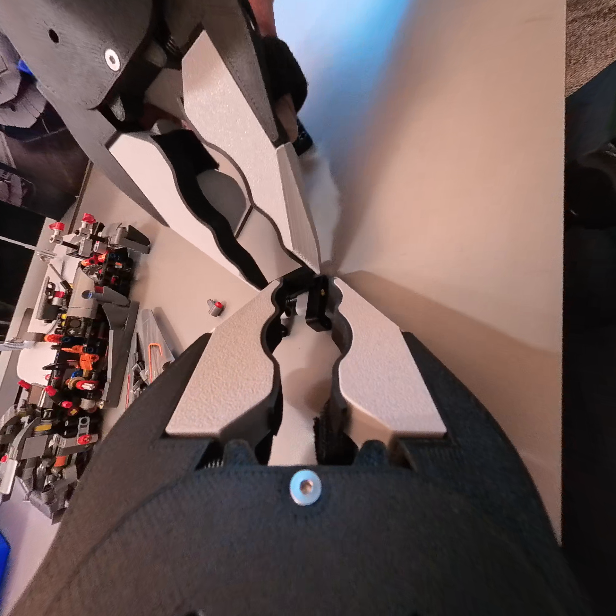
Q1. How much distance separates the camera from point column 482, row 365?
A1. 10.9 cm

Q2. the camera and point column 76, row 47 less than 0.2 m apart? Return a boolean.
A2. true

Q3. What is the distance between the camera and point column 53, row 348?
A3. 24.7 cm

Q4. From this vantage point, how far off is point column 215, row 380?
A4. 7.6 cm

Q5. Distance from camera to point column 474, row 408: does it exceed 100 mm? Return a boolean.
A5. false

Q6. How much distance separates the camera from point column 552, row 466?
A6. 9.2 cm

